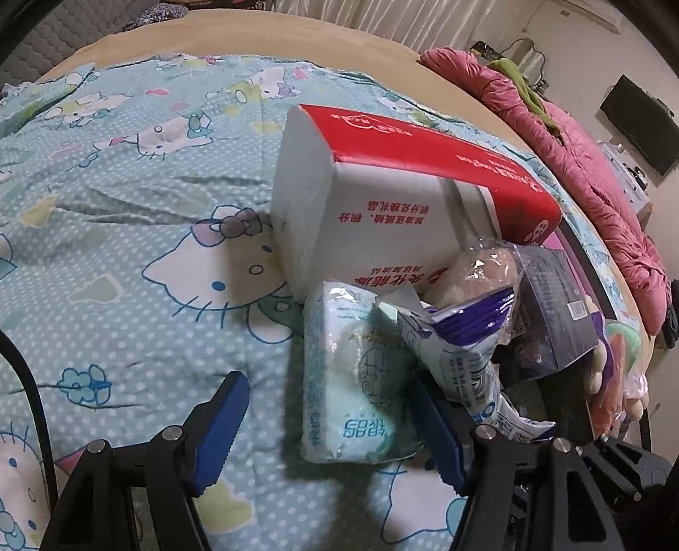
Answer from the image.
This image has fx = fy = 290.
**Question:** what depth is point (454, 154) at
In inches, please. Number only.
**Answer:** 5.0

**Question:** How far from the camera would you say point (424, 473) is (inches)? Number only.
**Answer:** 4.6

**Question:** What's the distance to point (505, 157) from the camera position (inches)? Number only.
**Answer:** 6.8

**Question:** Looking at this photo, what's the depth of point (379, 363) (inches)? Number only.
**Answer:** 4.1

**Question:** Report the depth value at point (351, 531). In inches, please. Number only.
**Answer:** 3.4

**Question:** Estimate the distance from the camera to point (375, 63). In inches, please. Number only.
**Answer:** 22.2

**Question:** distance camera point (488, 166)
In inches, please. Number only.
**Answer:** 5.4

